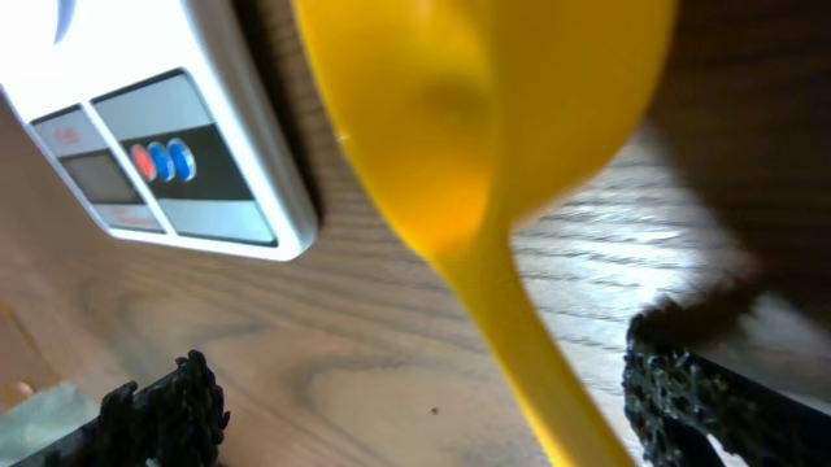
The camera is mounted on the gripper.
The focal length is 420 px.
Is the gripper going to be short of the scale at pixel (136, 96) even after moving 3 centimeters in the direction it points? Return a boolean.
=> true
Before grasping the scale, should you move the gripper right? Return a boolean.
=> false
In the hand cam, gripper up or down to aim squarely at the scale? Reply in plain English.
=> In the camera picture, the vertical way to aim at the scale is up.
